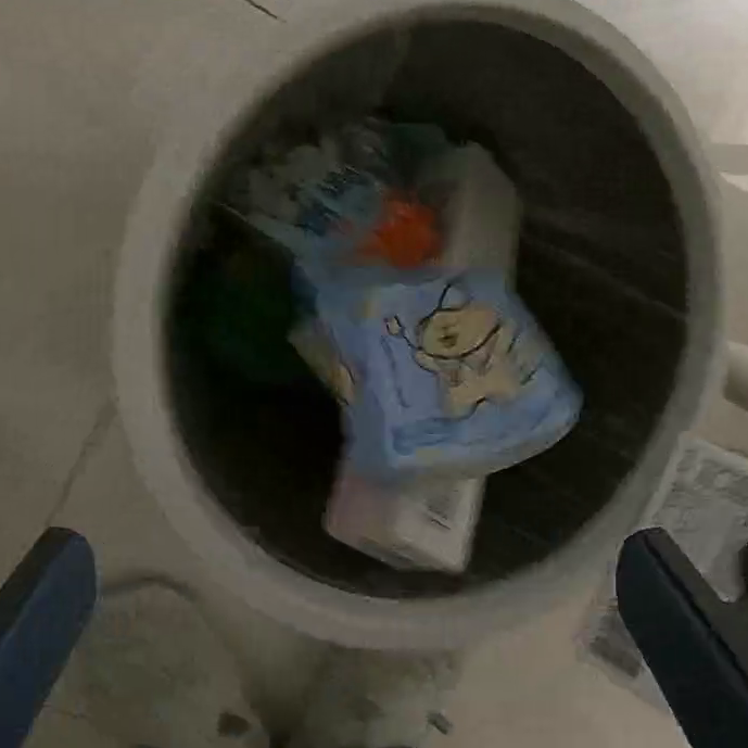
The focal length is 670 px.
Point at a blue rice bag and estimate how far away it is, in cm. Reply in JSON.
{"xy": [452, 382], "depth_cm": 23.4}
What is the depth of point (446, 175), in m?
0.34
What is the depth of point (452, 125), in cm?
34.7
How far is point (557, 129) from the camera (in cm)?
28.6
